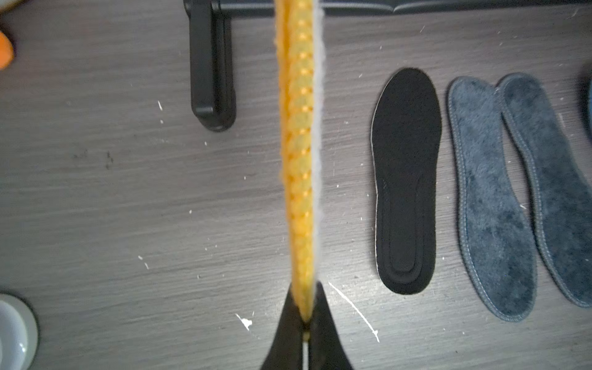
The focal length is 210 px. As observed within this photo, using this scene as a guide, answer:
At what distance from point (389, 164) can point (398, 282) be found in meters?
0.116

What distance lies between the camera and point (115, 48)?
0.235m

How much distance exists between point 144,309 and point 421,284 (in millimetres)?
286

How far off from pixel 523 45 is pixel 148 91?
44.7 cm

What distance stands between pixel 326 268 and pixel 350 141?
0.429 ft

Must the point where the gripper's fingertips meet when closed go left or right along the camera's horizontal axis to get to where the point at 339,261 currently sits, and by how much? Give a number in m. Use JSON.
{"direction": "right", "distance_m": 0.040}

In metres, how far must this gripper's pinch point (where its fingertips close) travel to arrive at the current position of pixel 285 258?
0.132

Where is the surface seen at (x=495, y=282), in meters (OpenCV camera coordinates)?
(0.210, 0.107, 0.224)

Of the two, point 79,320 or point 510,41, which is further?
point 510,41

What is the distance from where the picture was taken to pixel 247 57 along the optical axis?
23.8cm

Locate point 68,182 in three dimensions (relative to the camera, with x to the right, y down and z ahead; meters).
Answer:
(-0.252, 0.005, 0.223)

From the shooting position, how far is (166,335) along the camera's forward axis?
0.685 ft

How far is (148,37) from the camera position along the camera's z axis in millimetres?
238

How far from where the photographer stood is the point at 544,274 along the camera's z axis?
0.763 feet

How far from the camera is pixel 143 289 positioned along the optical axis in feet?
0.703

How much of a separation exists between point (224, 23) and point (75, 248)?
0.901 ft

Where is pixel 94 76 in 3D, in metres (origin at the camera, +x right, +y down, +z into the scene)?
(-0.234, -0.107, 0.233)

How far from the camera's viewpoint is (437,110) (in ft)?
0.763

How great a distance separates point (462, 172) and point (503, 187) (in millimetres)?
51

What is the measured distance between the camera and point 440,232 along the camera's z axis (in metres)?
0.229

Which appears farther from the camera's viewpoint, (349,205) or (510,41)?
(510,41)

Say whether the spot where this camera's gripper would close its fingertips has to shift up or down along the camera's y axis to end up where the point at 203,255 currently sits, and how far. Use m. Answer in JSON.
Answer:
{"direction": "down", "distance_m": 0.027}

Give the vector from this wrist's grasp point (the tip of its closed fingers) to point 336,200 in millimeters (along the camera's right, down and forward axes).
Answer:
(38, -28, 129)

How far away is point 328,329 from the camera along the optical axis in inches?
2.64

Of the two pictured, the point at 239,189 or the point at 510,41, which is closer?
the point at 239,189
